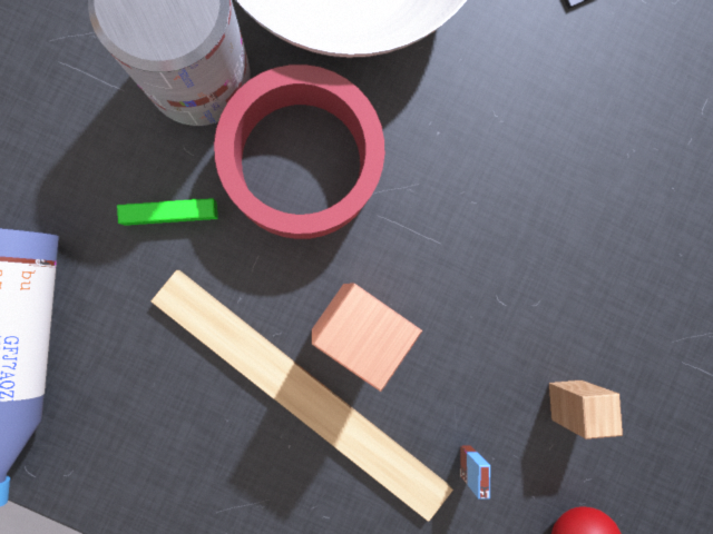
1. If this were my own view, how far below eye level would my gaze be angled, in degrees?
86
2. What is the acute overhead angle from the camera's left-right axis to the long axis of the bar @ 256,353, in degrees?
39
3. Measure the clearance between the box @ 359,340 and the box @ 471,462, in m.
0.08
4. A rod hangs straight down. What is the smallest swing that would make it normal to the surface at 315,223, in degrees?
0
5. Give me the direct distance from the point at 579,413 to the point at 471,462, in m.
0.07
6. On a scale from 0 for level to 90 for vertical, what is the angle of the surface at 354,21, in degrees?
0
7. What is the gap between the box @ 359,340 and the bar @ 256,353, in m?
0.02
